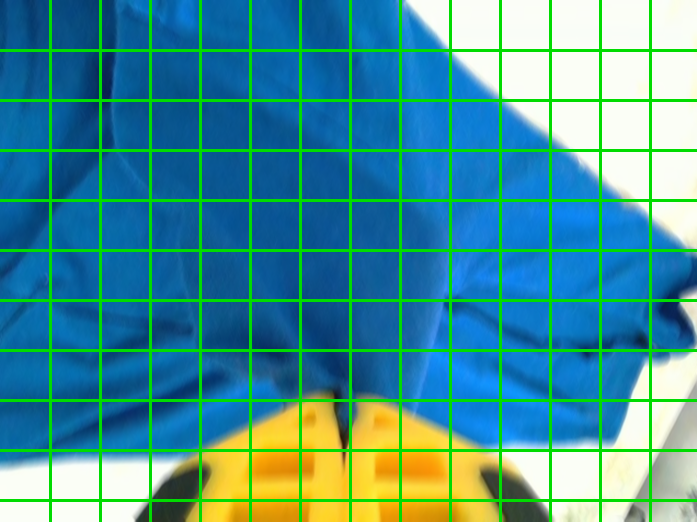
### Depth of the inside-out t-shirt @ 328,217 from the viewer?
0.197 meters

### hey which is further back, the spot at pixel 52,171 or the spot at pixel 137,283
The spot at pixel 137,283

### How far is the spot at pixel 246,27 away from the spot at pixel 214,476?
0.165 meters

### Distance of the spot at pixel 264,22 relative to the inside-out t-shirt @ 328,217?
0.084 meters

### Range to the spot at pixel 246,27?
0.169 meters

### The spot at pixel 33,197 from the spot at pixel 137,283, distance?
0.049 meters

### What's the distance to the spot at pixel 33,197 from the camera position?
0.154 meters

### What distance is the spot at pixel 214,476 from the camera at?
0.061 meters

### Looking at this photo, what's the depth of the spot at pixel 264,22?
0.172 meters

